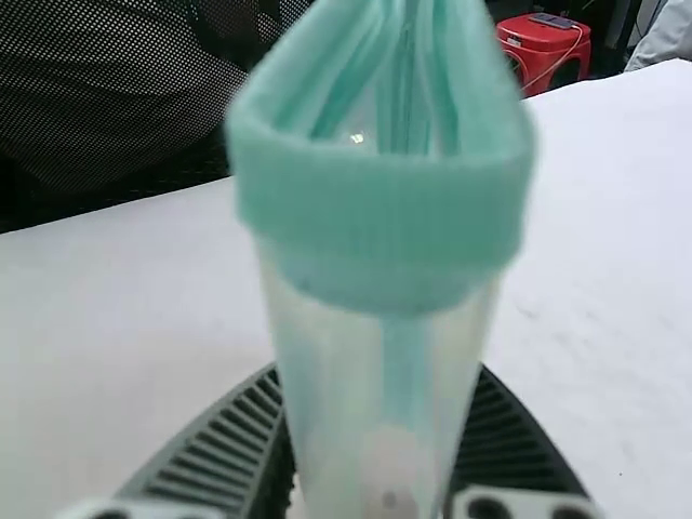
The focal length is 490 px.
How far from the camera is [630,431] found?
8.98 inches

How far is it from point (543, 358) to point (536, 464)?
0.620ft

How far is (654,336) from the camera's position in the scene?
26.2 cm

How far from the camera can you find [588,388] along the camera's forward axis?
24.6cm

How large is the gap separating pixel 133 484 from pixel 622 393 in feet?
0.78

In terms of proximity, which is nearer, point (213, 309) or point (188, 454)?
point (188, 454)

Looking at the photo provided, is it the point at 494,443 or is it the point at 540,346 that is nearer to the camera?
the point at 494,443

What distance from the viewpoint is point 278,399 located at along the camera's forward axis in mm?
106

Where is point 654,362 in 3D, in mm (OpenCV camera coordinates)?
(158, 52, 251)

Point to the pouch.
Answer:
(378, 216)

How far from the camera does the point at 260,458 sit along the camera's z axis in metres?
0.09

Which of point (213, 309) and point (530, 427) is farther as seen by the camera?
point (213, 309)

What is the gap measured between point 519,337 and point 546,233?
0.300ft

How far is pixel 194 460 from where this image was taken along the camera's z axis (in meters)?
0.09

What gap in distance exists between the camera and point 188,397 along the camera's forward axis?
268 mm

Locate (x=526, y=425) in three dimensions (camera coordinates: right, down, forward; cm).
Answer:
(3.4, 3.2, 9.4)

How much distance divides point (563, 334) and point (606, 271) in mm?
58

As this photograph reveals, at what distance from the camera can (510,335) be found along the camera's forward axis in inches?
10.69
